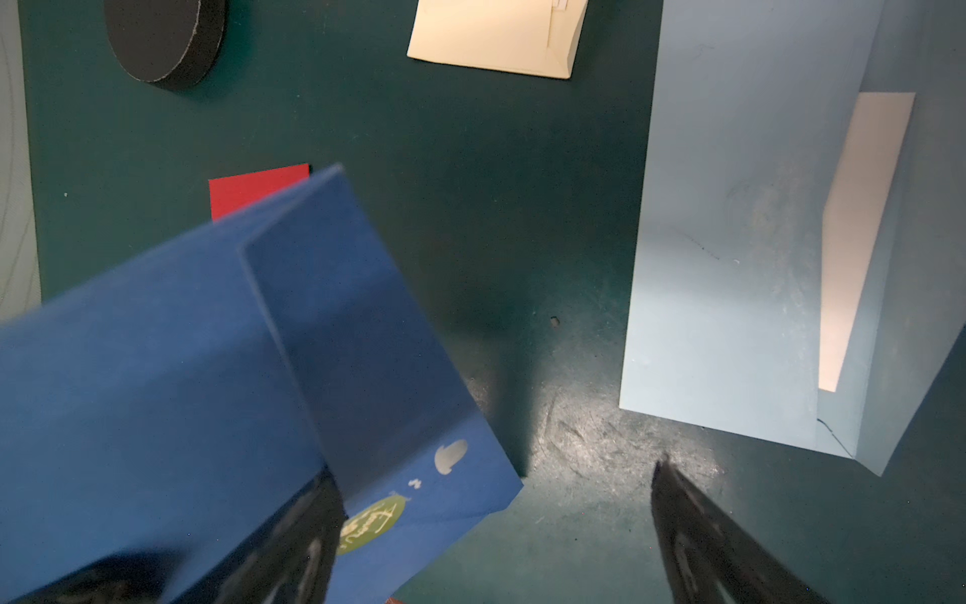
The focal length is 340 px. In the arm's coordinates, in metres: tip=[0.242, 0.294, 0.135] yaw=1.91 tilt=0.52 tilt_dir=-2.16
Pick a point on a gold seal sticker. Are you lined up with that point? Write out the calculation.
Gold seal sticker: at (372, 522)
Spot straight below the gripper: (556, 374)
Gap right in the picture ≈ -0.049 m
Gap up in the picture ≈ -0.027 m
Picture right, in the arm's axes = (cos(yaw), sin(yaw)) = (cos(1.91), sin(1.91)) = (-0.333, 0.943)
Picture up, in the arm's axes = (-sin(yaw), cos(yaw)) = (-0.943, -0.333)
Move = gap right × picture right + gap up × picture up = -0.049 × (-0.333, 0.943) + (-0.027) × (-0.943, -0.333) = (0.042, -0.037) m
New position = tip + move = (0.242, 0.294) + (0.042, -0.037) = (0.284, 0.257) m
Length of the move = √(0.042² + (-0.037)²) = 0.056 m
Lined up (within 0.02 m)? 0.056 ≥ 0.02, so no
